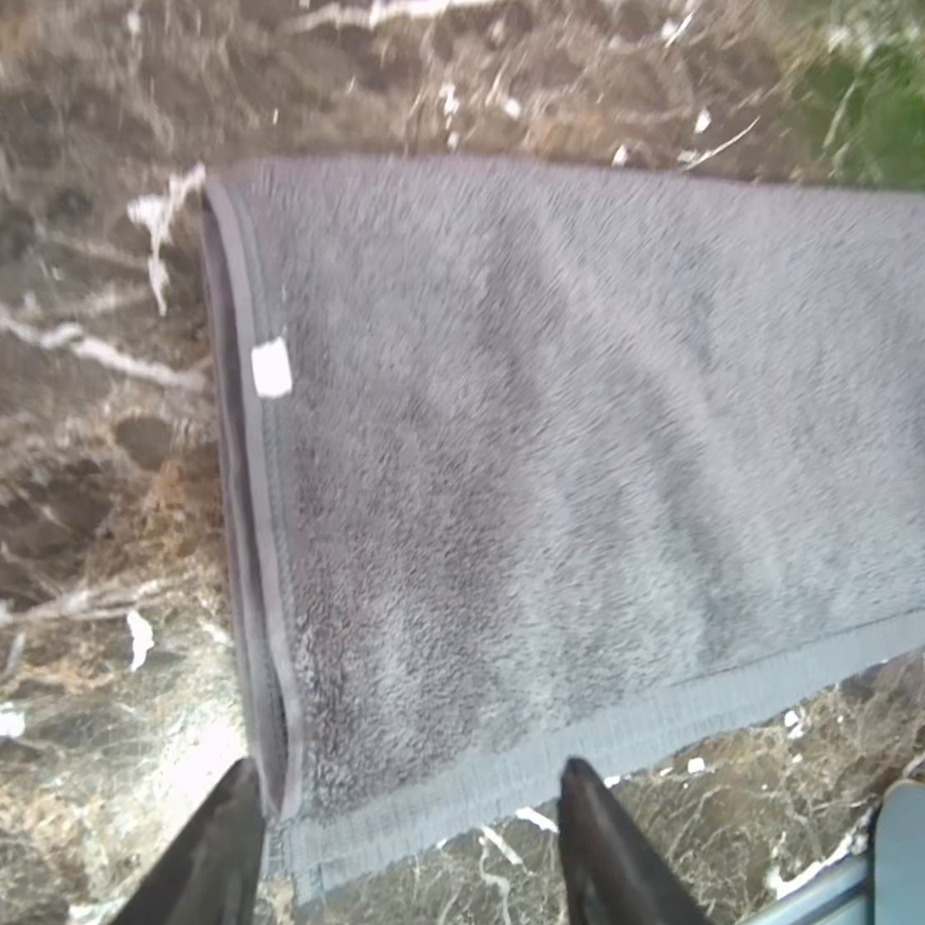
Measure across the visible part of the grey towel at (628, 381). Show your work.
Actual size ≈ 21.8 cm
Edge pixels: (612, 171), (657, 758)
Apparent size = √((657 - 612)² + (758 - 171)²) = 589 px
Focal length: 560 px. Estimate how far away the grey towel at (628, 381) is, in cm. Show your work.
Depth = focal length · actual size / apparent size = 560 · 21.8 / 589 = 20.7 cm
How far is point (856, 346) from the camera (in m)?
0.242
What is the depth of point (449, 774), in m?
0.187
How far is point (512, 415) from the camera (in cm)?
17.8
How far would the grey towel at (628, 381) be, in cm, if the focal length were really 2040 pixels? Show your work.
Depth = focal length · actual size / apparent size = 2040 · 21.8 / 589 = 75.5 cm
